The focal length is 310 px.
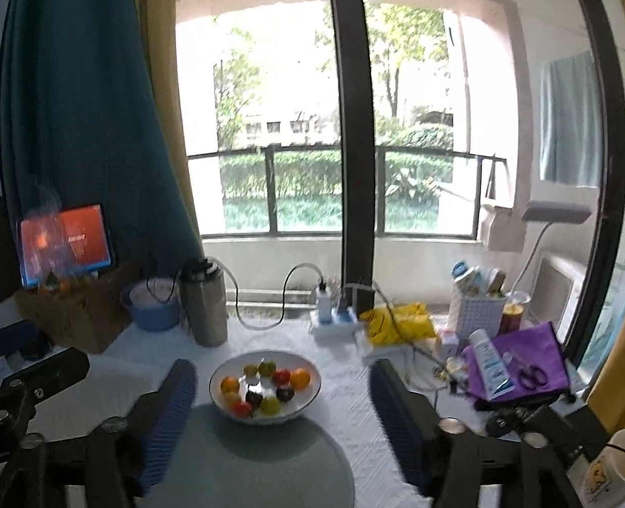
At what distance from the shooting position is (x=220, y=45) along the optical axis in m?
1.728

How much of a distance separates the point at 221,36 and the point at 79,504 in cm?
238.2

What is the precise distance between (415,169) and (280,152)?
95.1 centimetres

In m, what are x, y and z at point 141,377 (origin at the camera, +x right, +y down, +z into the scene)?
(-0.313, 0.226, 0.479)

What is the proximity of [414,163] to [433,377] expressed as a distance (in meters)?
1.869

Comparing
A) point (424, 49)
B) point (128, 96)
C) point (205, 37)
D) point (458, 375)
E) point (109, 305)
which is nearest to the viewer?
point (458, 375)

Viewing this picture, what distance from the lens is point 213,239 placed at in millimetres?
2206

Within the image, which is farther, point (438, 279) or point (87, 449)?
point (438, 279)

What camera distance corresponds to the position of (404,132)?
2.048 metres

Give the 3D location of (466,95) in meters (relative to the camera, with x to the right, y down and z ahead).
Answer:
(1.186, -1.213, 1.942)

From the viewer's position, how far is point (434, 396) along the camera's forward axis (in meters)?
0.443

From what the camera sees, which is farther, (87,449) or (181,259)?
(181,259)

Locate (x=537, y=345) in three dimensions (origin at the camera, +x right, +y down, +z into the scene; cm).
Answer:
(43.2, 15.8, 45.7)

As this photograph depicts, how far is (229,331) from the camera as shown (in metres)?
0.649

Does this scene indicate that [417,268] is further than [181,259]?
Yes

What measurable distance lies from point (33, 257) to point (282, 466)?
67.1 centimetres

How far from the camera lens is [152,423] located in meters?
0.076

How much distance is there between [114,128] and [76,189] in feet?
0.607

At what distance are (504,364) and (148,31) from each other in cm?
87.8

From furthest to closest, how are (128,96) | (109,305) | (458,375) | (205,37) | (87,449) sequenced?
(205,37) > (109,305) > (128,96) > (458,375) > (87,449)

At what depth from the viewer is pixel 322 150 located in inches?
80.71

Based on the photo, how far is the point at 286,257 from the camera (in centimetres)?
218.2

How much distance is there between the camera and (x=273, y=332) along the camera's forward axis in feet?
2.123
